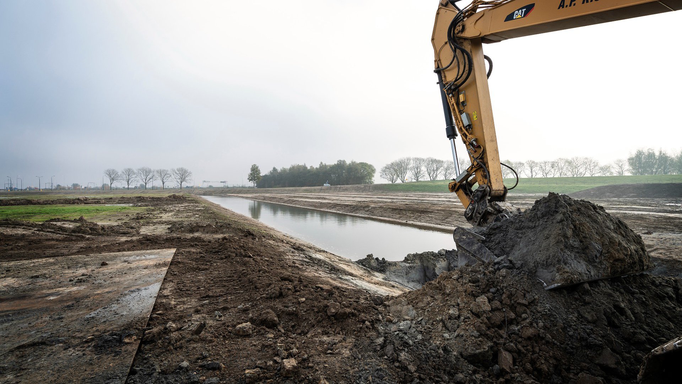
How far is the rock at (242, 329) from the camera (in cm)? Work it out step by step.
Opposite edges: (233, 330), (253, 328)
Physical size: about 21.6 cm
Apparent size = sqrt((253 - 233)^2 + (330 - 328)^2) = 20 px
Focal length: about 270 px
Distance from the camera = focal length * physical size / apparent size = 270 * 21.6 / 20 = 291.6 cm
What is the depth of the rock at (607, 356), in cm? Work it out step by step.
Opposite edges: (601, 350), (620, 365)
Physical size: about 20.5 cm
Apparent size = sqrt((620 - 601)^2 + (365 - 350)^2) = 24 px
Distance from the camera = focal length * physical size / apparent size = 270 * 20.5 / 24 = 230.6 cm
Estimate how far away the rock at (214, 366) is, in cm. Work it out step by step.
Opposite edges: (201, 366), (225, 366)
Physical size: about 20.4 cm
Apparent size = 225 - 201 = 24 px
Distance from the camera = focal length * physical size / apparent size = 270 * 20.4 / 24 = 229.5 cm
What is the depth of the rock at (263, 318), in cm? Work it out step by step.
Opposite edges: (249, 314), (279, 321)
Physical size: about 35.5 cm
Apparent size = sqrt((279 - 249)^2 + (321 - 314)^2) = 31 px
Distance from the camera = focal length * physical size / apparent size = 270 * 35.5 / 31 = 309.2 cm
